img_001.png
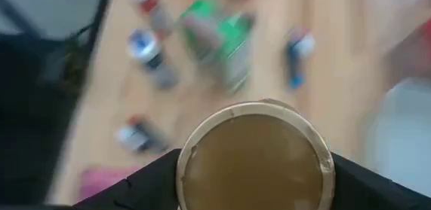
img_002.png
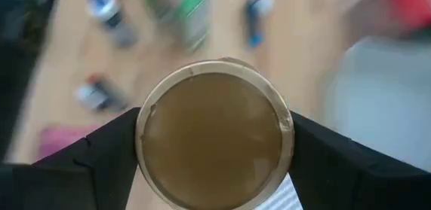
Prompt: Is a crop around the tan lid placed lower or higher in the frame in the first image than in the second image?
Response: lower

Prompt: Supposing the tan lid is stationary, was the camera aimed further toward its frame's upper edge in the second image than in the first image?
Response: no

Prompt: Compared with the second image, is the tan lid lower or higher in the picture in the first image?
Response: lower

